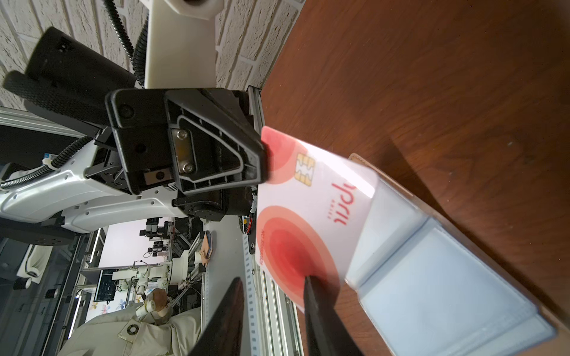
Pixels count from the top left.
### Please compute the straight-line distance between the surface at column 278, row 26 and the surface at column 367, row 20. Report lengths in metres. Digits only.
0.291

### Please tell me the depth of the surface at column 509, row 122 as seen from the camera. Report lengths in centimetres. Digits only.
12.4

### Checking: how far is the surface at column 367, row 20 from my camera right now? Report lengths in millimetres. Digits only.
230

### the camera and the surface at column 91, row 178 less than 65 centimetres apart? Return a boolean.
true

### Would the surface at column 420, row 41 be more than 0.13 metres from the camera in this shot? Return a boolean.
true

